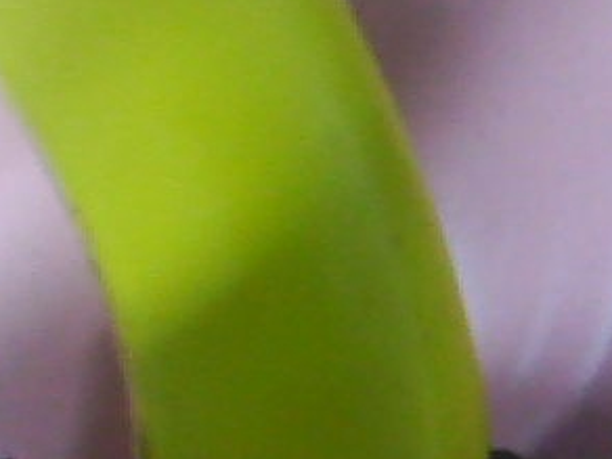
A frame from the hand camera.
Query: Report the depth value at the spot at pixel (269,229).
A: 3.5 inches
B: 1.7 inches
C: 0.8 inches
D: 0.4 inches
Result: A
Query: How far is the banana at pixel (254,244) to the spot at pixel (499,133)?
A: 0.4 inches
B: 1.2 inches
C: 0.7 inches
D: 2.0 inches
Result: D
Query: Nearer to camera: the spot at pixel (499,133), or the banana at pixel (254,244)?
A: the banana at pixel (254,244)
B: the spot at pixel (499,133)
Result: A
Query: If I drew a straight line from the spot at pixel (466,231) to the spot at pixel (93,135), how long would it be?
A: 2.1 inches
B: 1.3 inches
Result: A
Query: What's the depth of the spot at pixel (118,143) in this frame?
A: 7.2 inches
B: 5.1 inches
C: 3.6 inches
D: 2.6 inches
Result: C
